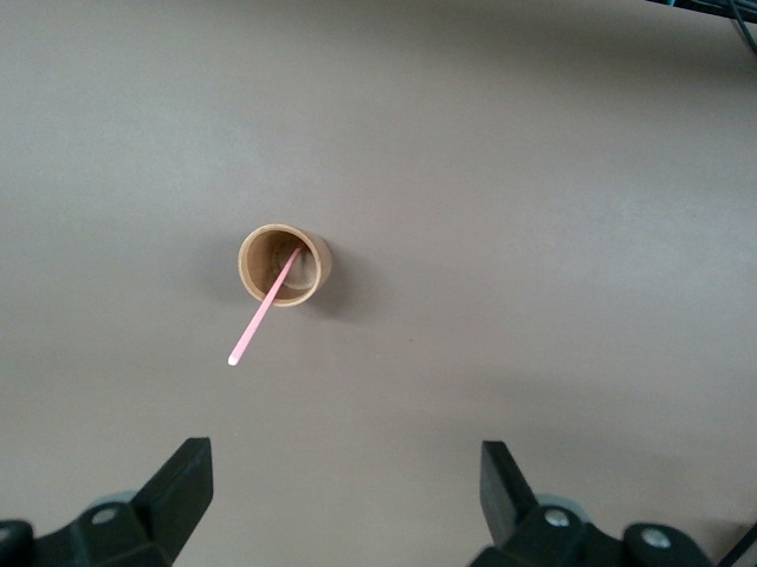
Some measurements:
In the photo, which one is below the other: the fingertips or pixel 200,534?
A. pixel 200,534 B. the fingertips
A
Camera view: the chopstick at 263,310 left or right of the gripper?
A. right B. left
B
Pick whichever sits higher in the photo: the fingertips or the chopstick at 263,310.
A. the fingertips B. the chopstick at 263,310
B
